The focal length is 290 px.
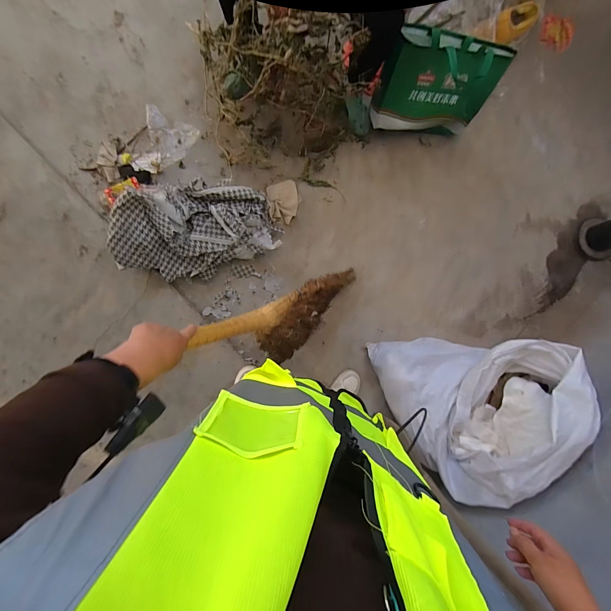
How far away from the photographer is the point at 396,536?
18.7cm

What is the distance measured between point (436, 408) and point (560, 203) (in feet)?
3.93

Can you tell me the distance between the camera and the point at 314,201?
4.286 feet

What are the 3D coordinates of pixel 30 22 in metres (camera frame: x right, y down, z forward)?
(-1.191, -1.227, 1.273)

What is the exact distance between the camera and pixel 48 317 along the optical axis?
1.19 m

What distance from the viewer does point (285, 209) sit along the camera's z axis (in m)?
1.26

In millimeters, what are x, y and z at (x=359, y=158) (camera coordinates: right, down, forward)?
(246, -677, 1349)

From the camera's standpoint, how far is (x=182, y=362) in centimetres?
116.3

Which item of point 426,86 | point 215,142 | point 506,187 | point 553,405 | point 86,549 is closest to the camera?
point 86,549

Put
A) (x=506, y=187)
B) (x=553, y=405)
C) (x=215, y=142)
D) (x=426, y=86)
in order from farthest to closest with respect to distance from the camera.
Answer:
(x=506, y=187)
(x=215, y=142)
(x=426, y=86)
(x=553, y=405)

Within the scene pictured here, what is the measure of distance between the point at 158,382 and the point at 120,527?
1085mm

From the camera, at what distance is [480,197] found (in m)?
1.38

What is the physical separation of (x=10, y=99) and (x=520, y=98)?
7.641 ft

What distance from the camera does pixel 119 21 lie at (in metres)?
1.32

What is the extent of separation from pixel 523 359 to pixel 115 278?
1551mm

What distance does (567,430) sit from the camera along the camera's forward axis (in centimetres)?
84.5

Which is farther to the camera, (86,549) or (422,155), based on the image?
(422,155)

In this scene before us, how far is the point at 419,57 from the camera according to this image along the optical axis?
41.62 inches

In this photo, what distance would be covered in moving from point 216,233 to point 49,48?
3.746 feet

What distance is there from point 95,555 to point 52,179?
1551 mm

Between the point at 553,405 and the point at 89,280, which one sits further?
the point at 89,280

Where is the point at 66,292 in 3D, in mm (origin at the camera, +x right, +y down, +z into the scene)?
(-983, -53, 1210)

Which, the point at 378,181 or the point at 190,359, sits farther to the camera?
the point at 378,181
